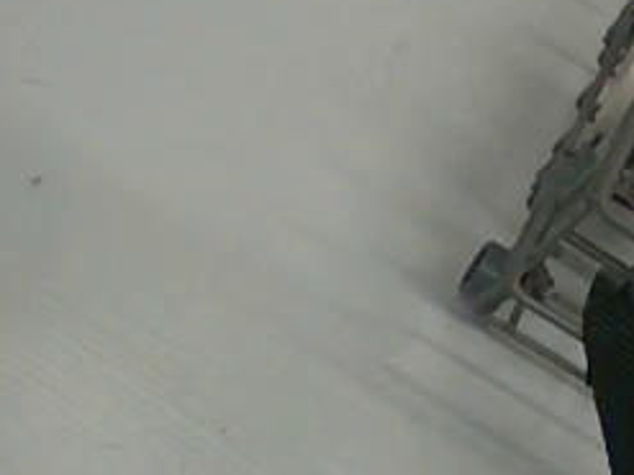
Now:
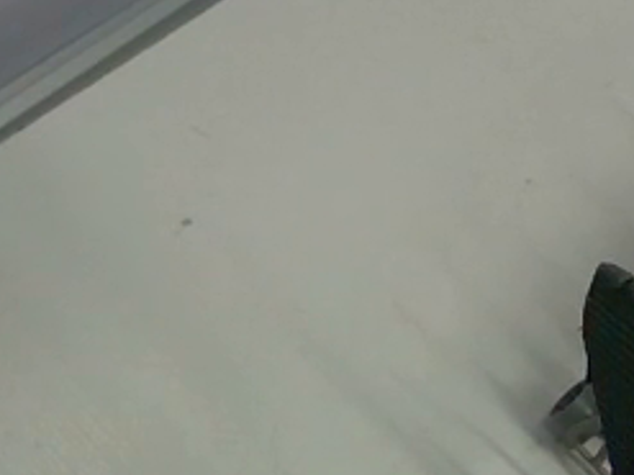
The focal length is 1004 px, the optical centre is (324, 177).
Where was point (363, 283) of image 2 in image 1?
[240, 198]
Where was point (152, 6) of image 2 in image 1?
out of view
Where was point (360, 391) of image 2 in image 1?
[258, 311]
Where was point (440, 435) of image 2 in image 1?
[351, 334]
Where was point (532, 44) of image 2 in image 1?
out of view
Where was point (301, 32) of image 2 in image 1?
out of view
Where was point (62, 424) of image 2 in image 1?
out of view
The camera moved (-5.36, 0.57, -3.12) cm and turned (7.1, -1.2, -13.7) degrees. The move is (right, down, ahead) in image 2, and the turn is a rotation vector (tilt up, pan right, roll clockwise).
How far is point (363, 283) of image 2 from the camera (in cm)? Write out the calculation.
Match in image 1: (240, 198)
Lens distortion: small
Without the rotation = (240, 198) rotated by (-7.1, 1.2, 13.7) degrees = (243, 304)
Parallax in x = 243 − 363 = -120 px
Pixels from centre = 243 − 324 = -81 px
Depth = (focal length × move right − pixels from centre × move ahead) ÷ parallax = (1004 × (-5.36) − (-81) × (-3.12)) ÷ (-120) = (-5381.44 − 252.72) ÷ (-120) = -5634.16 ÷ (-120) = 47.0 cm
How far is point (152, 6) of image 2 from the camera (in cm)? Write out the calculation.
Match in image 1: out of view, so can't triangulate
Depth by eye ≈ 52.9 cm
